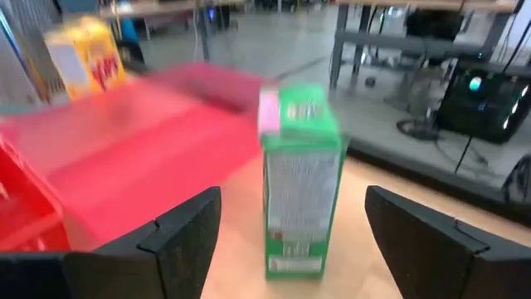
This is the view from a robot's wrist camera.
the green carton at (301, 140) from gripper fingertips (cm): 3
